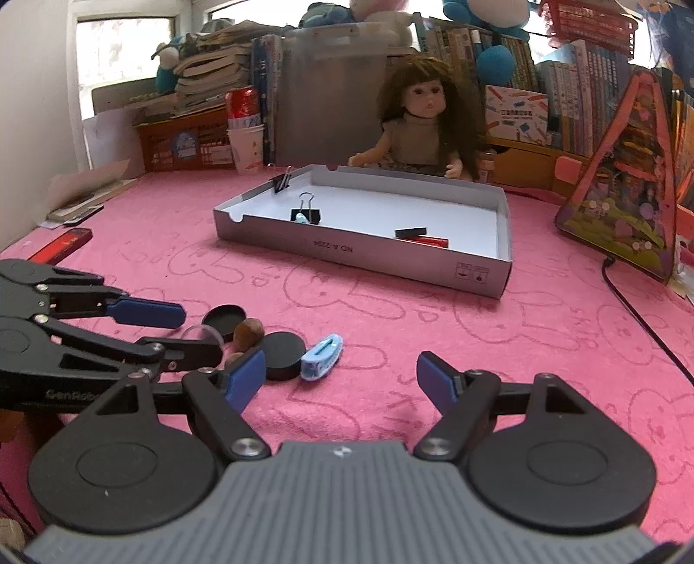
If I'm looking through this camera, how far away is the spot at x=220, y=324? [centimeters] 21.8
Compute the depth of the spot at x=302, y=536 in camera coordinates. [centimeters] 3.5
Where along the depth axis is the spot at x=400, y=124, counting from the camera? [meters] 0.481
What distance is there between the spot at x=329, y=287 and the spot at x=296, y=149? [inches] 18.1
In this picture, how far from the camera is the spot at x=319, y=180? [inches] 19.9
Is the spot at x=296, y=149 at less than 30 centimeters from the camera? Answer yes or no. No
